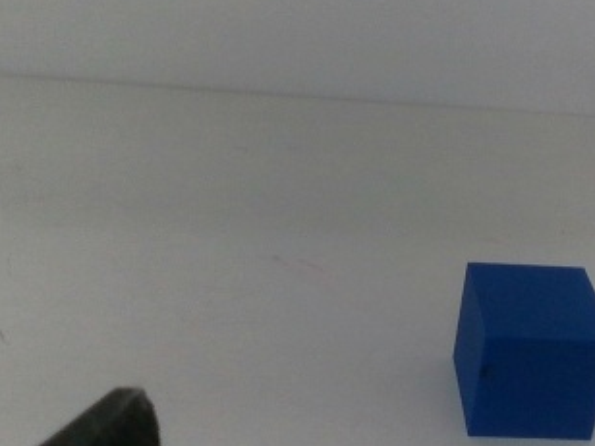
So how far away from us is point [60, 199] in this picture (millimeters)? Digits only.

493

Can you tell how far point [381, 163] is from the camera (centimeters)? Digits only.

55.2

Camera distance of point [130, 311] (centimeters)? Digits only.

40.3

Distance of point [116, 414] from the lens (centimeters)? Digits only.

10.7

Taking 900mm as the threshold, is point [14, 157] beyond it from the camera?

nope

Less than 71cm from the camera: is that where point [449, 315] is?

yep

